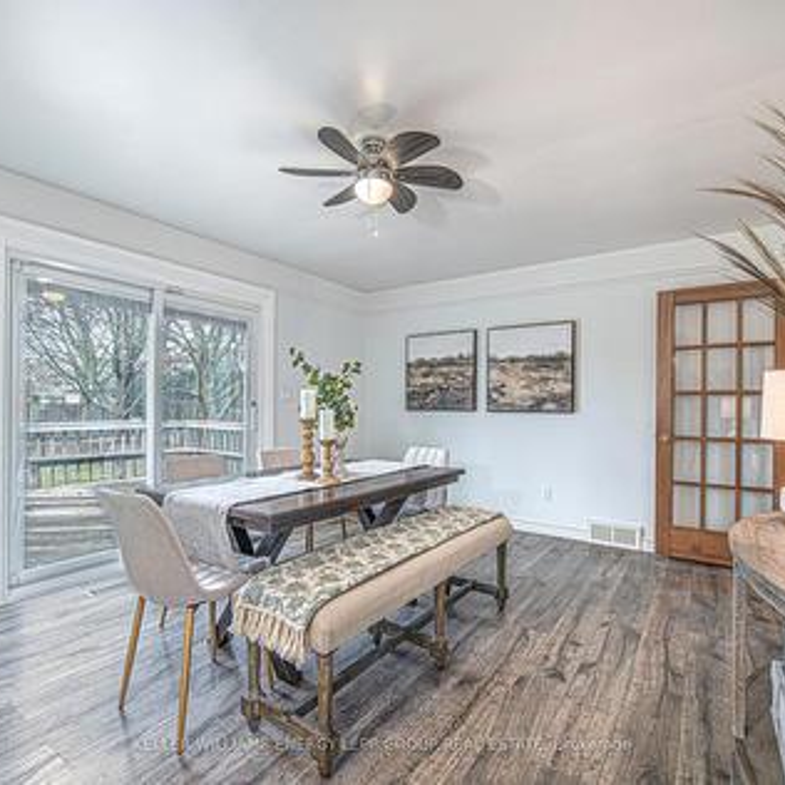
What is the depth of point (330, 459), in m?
2.60
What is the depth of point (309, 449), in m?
2.67
